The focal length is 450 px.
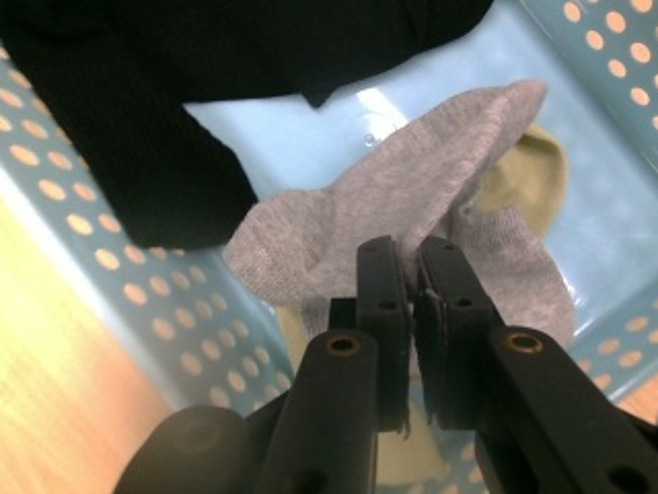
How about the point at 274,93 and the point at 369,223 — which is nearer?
the point at 369,223

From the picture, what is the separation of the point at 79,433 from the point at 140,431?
0.106ft

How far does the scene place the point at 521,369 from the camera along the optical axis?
0.205 feet

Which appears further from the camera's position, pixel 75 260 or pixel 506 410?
pixel 75 260

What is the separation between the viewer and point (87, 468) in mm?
238

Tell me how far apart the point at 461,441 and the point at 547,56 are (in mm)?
181

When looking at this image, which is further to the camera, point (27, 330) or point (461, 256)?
point (27, 330)

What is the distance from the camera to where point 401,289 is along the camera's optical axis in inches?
3.48

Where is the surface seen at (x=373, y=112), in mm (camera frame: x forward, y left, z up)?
(210, -21, 64)

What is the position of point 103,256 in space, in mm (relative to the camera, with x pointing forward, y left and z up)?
(157, 75, -3)

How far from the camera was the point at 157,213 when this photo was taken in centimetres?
18.4

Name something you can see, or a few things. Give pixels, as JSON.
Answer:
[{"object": "grey sock", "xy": [414, 223]}]

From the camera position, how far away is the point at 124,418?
234 millimetres

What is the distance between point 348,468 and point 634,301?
19.8cm

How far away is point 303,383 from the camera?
6.5 centimetres

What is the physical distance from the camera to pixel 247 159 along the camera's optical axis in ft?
0.717

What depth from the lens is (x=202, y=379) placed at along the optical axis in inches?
6.06

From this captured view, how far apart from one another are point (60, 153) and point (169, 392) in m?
0.103
